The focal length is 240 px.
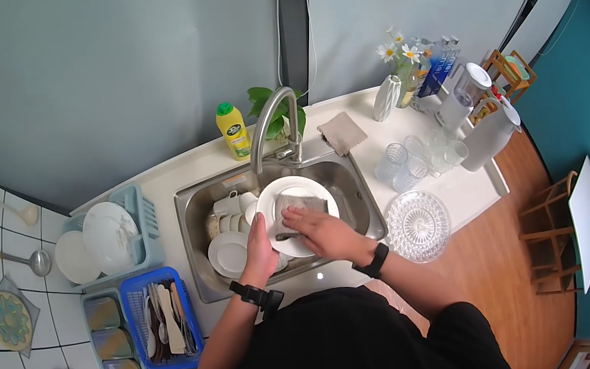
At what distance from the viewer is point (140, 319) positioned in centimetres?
54.4

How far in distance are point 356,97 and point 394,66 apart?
0.254 meters

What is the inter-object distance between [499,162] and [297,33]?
8.739 ft

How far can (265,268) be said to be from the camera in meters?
0.476

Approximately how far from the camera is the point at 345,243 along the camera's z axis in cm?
43.0

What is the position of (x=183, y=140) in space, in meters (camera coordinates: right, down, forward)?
(-0.455, -0.185, 0.899)

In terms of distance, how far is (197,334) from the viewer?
0.534 metres

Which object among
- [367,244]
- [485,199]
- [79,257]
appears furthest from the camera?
[485,199]

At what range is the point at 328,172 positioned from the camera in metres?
0.833

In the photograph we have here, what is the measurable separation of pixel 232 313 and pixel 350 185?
21.84 inches

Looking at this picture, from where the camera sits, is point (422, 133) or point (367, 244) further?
point (422, 133)

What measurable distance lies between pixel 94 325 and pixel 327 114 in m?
1.160

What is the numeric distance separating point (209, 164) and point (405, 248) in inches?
27.26

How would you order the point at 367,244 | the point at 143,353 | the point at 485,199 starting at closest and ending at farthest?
1. the point at 367,244
2. the point at 143,353
3. the point at 485,199

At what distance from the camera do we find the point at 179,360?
511mm

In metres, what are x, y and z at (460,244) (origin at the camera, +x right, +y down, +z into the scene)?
(1.183, 0.410, 1.375)

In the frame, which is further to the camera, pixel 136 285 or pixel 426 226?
pixel 426 226

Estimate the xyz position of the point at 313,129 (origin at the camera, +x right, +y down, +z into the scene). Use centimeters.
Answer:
(6.3, -18.7, 81.1)

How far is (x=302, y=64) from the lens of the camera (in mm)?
715

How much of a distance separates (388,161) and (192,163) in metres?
0.623

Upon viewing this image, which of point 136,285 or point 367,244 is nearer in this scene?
point 367,244

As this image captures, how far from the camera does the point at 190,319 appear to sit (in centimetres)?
53.1

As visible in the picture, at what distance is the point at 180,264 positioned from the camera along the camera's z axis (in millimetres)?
672
